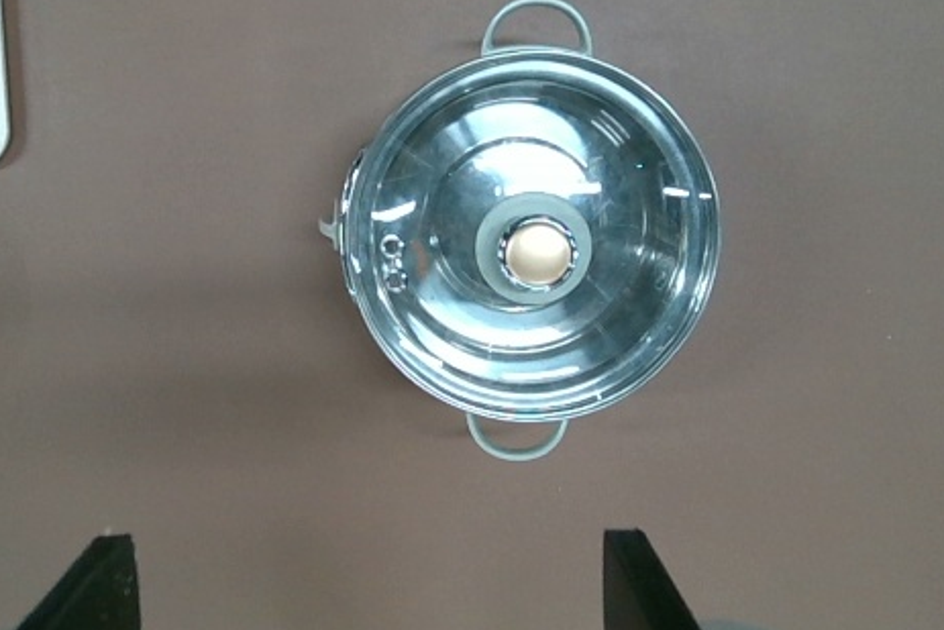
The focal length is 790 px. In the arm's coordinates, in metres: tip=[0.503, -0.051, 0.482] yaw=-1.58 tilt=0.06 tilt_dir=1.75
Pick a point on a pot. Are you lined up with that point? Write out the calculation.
Pot: pixel (525, 229)
Where the gripper would land: (437, 265)
Gap right in the picture ≈ 0.056 m
Gap up in the picture ≈ 0.038 m
Picture right, in the arm's axes = (cos(yaw), sin(yaw)) = (cos(-1.58), sin(-1.58)) = (-0.009, -1.000)
Picture up, in the arm's axes = (-sin(yaw), cos(yaw)) = (1.000, -0.009)
Move = gap right × picture right + gap up × picture up = 0.056 × (-0.009, -1.000) + 0.038 × (1.000, -0.009) = (0.037, -0.056) m
Goal = tip + move = (0.503, -0.051) + (0.037, -0.056) = (0.540, -0.107) m
Length of the move = √(0.037² + (-0.056)²) = 0.067 m
Lined up (within 0.02 m)? 0.067 ≥ 0.02, so no
